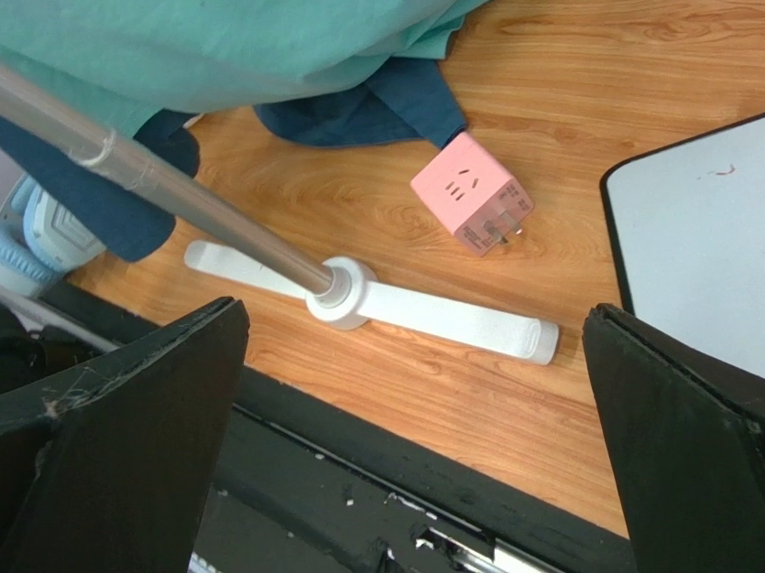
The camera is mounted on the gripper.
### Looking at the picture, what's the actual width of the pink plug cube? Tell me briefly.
Best guess: 7.9 cm.

